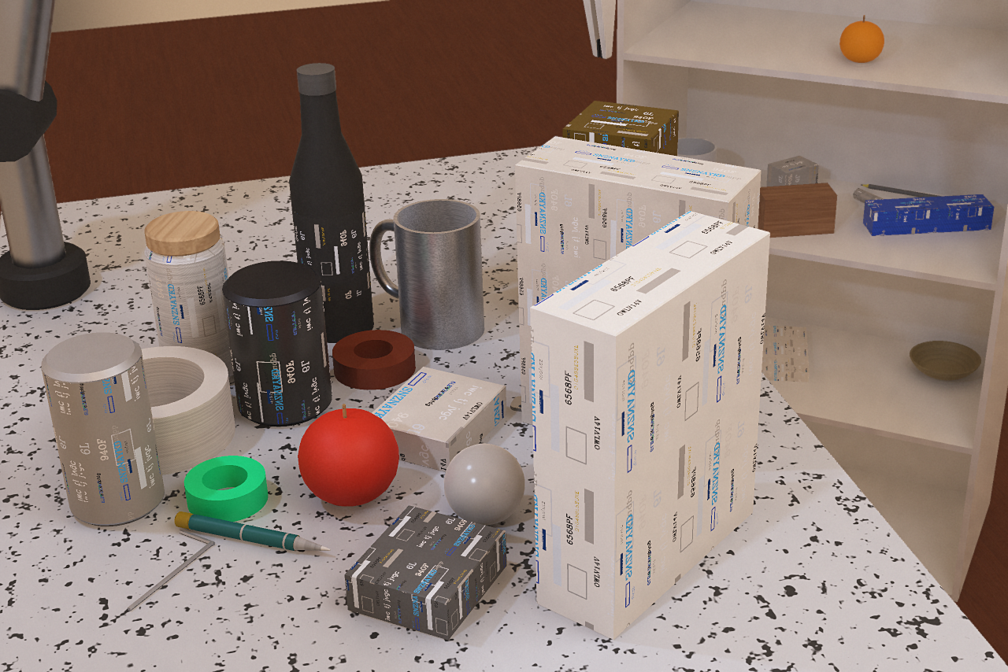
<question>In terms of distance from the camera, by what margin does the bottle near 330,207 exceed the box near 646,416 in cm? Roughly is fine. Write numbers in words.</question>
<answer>thirty-four centimetres</answer>
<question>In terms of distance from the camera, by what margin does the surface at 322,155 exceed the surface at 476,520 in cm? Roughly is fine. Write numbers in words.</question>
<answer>nineteen centimetres</answer>
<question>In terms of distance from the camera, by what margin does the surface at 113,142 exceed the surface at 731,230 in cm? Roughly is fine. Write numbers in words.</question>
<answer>three hundred thirty-seven centimetres</answer>
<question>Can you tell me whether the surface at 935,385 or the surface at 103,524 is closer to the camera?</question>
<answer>the surface at 103,524</answer>
